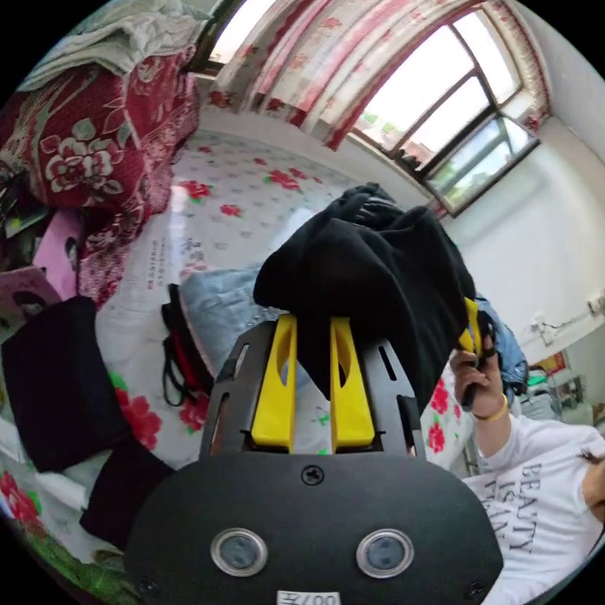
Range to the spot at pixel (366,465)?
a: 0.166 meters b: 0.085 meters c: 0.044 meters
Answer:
c
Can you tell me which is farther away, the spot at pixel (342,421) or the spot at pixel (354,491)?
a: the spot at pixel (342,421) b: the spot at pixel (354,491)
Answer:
a
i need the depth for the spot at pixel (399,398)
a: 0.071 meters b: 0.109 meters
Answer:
a
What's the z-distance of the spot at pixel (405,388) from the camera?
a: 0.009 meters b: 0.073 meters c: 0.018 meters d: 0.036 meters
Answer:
b
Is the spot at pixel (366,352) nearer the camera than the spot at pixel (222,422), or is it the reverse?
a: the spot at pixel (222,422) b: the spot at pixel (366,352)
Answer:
a
